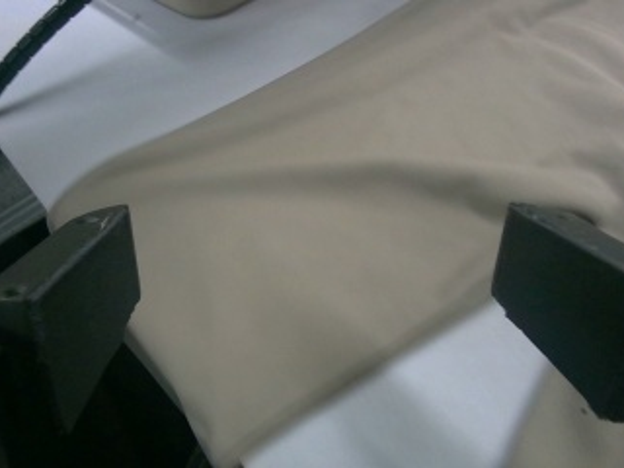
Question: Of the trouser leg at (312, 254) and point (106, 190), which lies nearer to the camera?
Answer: The trouser leg at (312, 254)

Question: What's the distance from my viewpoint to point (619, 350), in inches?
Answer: 2.9 inches

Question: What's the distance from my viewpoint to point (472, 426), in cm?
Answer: 13.4 centimetres

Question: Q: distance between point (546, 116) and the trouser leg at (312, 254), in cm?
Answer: 14.0 centimetres

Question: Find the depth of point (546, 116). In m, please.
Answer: 0.216 metres

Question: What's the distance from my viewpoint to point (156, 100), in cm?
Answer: 25.2 centimetres

